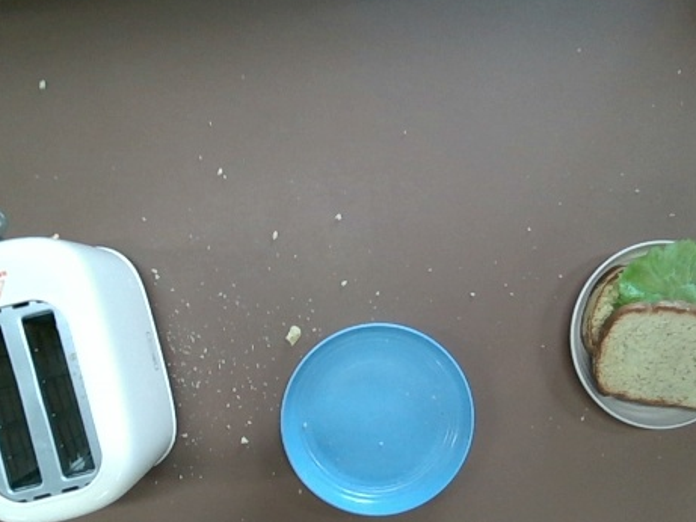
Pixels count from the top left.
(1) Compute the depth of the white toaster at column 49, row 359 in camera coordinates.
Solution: 45.3 cm
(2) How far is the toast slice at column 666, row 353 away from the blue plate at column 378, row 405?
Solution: 29.4 cm
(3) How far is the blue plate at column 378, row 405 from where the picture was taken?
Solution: 61.2 cm
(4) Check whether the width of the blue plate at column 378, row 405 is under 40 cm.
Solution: Yes
